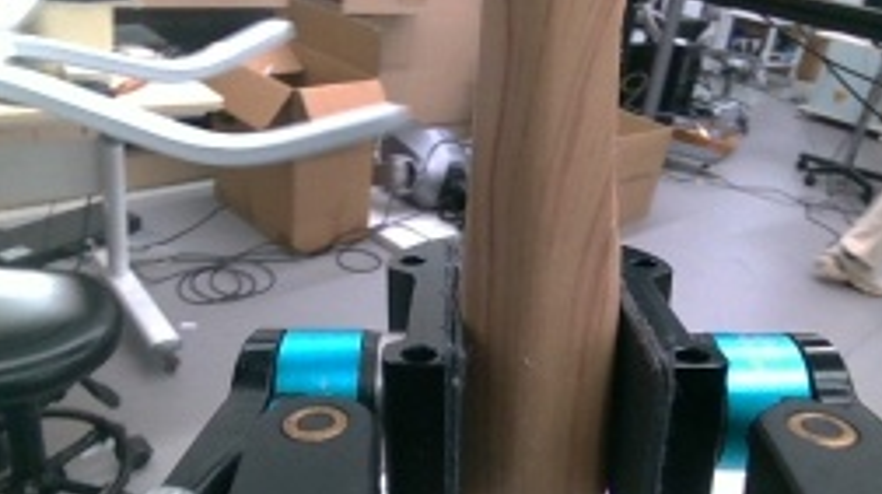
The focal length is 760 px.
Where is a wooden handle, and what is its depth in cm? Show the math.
Pixel: (544, 225)
Opposite edges: (462, 303), (612, 307)
Size in pixels = √((612 - 462)² + (307 - 303)²) = 150 px
Real size ≈ 1.8 cm
Depth = focal length · real size / size in pixels = 760 · 1.8 / 150 = 9.1 cm
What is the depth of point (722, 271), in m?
2.601
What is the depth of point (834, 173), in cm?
353.7
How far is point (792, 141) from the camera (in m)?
4.228
